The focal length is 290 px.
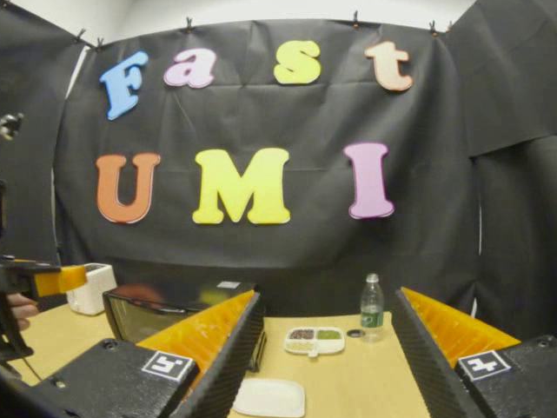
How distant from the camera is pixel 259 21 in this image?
41.37 inches

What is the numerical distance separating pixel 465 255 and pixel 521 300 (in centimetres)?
32.5

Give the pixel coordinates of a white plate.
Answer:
(268, 397)

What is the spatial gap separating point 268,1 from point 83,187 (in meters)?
1.437

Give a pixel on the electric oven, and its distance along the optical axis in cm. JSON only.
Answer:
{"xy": [156, 309], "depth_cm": 52.0}

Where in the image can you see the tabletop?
(364,405)

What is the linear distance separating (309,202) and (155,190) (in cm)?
58.1

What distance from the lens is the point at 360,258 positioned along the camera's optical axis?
36.38 inches

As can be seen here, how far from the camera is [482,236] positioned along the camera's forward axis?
32.42 inches

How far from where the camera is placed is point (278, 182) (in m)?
0.973

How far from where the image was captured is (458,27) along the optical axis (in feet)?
2.587

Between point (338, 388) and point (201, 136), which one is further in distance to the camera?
point (201, 136)

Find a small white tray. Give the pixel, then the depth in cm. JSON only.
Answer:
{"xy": [314, 341], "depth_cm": 66.7}

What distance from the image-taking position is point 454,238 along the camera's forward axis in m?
0.872

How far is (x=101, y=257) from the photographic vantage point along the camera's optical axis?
38.71 inches

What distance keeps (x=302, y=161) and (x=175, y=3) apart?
58.12 inches

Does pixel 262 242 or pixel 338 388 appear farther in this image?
pixel 262 242

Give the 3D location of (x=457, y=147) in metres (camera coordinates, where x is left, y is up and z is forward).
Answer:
(-0.686, 0.262, 0.889)

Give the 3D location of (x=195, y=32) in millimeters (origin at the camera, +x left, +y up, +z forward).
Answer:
(449, 945, 1059)

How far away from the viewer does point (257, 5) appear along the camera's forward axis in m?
1.143

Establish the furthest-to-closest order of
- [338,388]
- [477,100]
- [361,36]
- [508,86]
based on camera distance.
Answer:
[361,36], [477,100], [508,86], [338,388]
